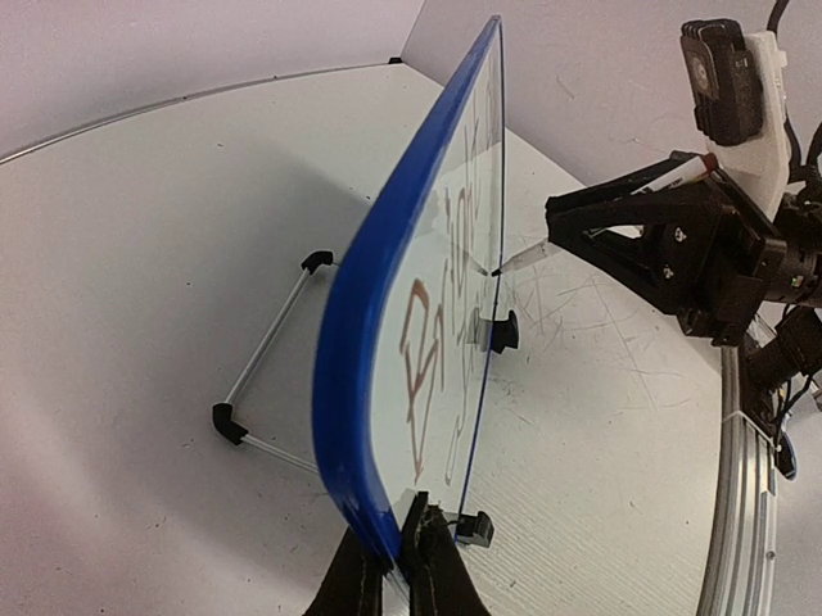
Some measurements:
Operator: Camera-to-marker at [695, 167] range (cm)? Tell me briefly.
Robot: Estimated at 17 centimeters.
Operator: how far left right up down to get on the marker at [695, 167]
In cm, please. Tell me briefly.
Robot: It needs 14 centimeters right and 7 centimeters up.
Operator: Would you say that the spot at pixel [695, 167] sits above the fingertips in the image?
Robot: Yes.
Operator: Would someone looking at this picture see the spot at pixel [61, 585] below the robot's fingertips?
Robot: Yes.
